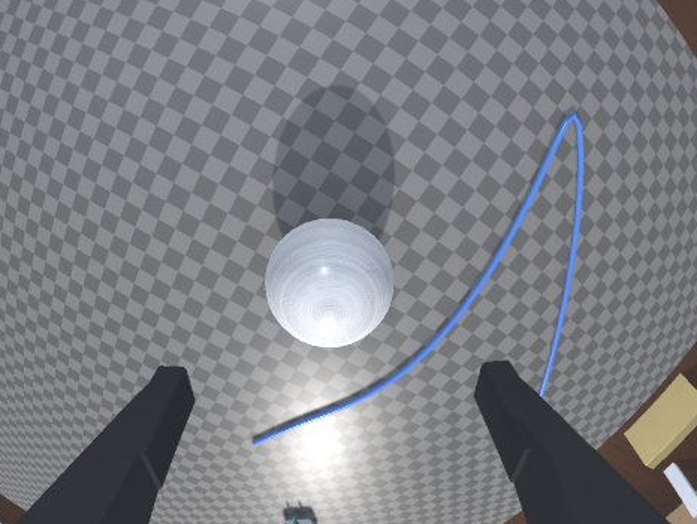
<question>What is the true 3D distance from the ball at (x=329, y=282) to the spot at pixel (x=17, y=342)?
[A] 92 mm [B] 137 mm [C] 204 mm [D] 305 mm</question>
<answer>[D] 305 mm</answer>
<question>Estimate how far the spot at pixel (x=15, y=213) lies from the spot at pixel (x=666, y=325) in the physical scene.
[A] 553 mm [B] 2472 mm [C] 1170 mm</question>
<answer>[A] 553 mm</answer>
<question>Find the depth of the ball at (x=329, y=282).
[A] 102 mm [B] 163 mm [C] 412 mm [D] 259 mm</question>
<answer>[B] 163 mm</answer>
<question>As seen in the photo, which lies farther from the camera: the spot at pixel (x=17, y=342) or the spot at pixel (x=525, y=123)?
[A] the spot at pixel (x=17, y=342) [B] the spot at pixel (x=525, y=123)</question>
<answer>[A] the spot at pixel (x=17, y=342)</answer>
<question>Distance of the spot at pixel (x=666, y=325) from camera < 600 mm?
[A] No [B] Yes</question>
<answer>[B] Yes</answer>
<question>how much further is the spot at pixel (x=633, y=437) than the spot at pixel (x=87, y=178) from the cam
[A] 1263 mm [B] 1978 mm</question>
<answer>[A] 1263 mm</answer>
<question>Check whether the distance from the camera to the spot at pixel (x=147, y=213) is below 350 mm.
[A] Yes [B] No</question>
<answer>[A] Yes</answer>
